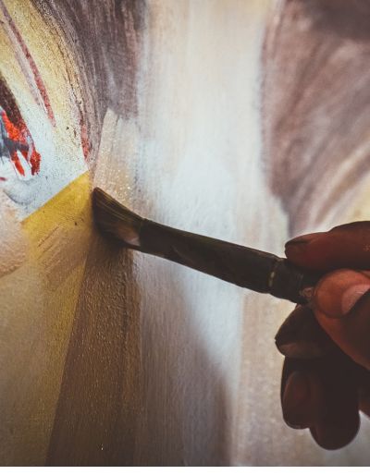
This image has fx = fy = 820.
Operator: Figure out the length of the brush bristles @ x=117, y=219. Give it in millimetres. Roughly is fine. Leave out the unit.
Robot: 24
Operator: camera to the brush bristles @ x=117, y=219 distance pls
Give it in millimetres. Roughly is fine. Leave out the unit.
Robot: 276
